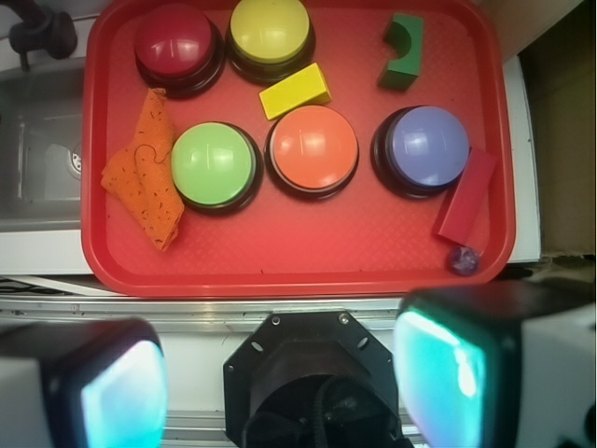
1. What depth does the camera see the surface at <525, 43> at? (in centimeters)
25.4 cm
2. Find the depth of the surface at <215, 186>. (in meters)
0.260 m
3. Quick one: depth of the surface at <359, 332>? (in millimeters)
262 mm
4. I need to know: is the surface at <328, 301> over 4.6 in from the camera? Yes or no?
yes
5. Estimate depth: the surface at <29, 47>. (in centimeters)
28.1 cm
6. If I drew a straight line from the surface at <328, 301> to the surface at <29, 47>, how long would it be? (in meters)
0.396 m
